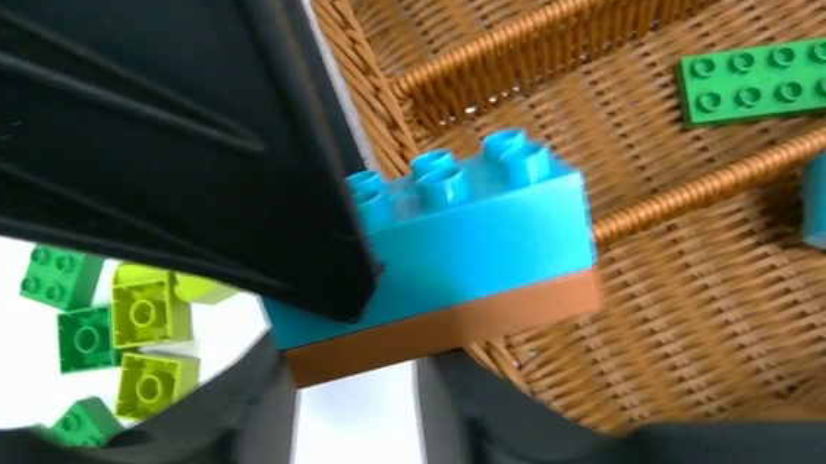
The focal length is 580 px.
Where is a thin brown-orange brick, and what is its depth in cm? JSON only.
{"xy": [445, 331], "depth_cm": 11.4}
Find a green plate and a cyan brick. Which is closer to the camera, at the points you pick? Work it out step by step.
Green plate: at (756, 82), depth ≈ 24.8 cm
Cyan brick: at (475, 234), depth ≈ 10.6 cm
Comparison: 10.6 < 24.8
Answer: cyan brick
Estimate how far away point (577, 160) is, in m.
0.27
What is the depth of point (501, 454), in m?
0.07
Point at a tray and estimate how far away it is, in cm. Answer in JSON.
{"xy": [709, 287], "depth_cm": 25.0}
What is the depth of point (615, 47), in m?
0.27
